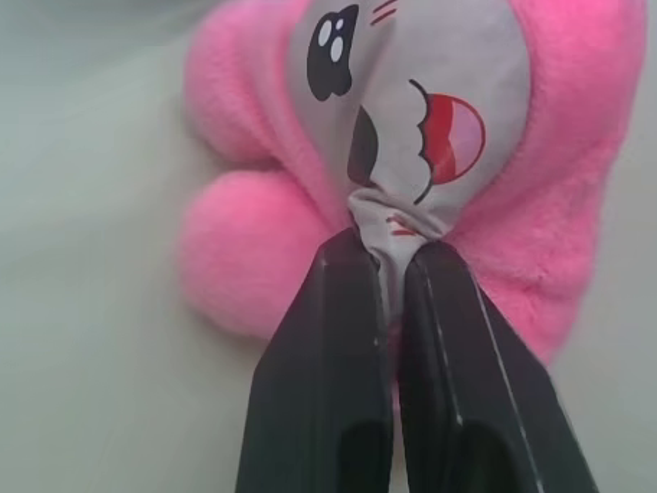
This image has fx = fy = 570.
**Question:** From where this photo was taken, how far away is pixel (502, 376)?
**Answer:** About 6.4 cm.

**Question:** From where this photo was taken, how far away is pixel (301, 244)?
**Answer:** About 10.5 cm.

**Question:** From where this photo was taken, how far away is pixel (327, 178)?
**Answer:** About 10.1 cm.

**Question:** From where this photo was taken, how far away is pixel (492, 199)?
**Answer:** About 9.3 cm.

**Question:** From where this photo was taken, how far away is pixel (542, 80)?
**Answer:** About 8.2 cm.

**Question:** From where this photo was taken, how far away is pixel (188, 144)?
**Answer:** About 12.9 cm.

